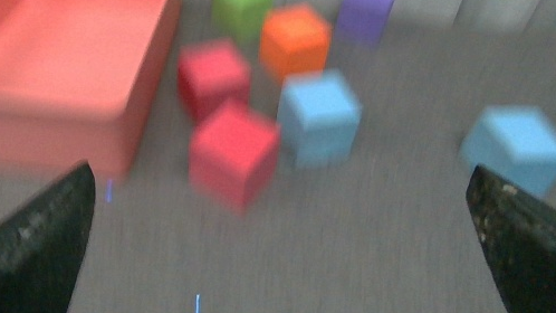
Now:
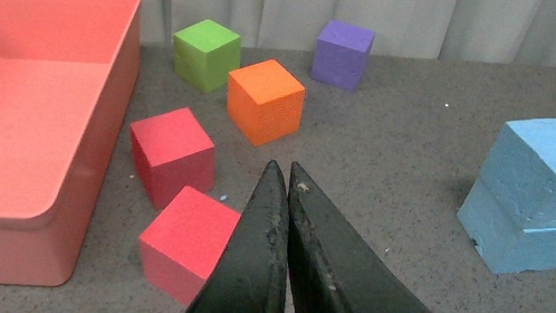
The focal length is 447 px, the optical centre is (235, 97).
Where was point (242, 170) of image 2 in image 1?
[272, 102]
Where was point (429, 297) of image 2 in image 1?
[429, 209]
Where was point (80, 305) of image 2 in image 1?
[138, 195]
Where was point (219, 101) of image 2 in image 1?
[252, 45]
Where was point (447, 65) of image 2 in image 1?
[462, 26]
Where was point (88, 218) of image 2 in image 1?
[142, 130]
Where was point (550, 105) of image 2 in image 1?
out of view
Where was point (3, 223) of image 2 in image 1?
[87, 115]
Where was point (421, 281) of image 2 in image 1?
[423, 196]
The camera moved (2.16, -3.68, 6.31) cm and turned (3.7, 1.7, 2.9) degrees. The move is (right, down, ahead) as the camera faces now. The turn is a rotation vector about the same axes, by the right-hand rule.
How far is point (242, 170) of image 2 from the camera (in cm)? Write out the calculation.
Same point in image 1: (272, 102)
Lens distortion: small
Without the rotation = (272, 102) rotated by (-3.7, -1.7, -2.9) degrees = (260, 129)
Parallax in y = 129 - 170 = -41 px
Pixels from centre = 129 - 97 = 32 px
Depth = (focal length × move down - pixels from centre × move ahead) / parallax = (447 × (-3.68) - 32 × 6.31) / (-41) = (-1644.96 - 201.92) / (-41) = -1846.88 / (-41) = 45.0 cm
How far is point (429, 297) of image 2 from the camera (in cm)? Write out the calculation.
Same point in image 1: (429, 209)
Lens distortion: small
Without the rotation = (429, 209) rotated by (-3.7, -1.7, -2.9) degrees = (423, 229)
Parallax in y = 229 - 297 = -68 px
Pixels from centre = 229 - 97 = 132 px
Depth = (focal length × move down - pixels from centre × move ahead) / parallax = (447 × (-3.68) - 132 × 6.31) / (-68) = (-1644.96 - 832.92) / (-68) = -2477.88 / (-68) = 36.4 cm
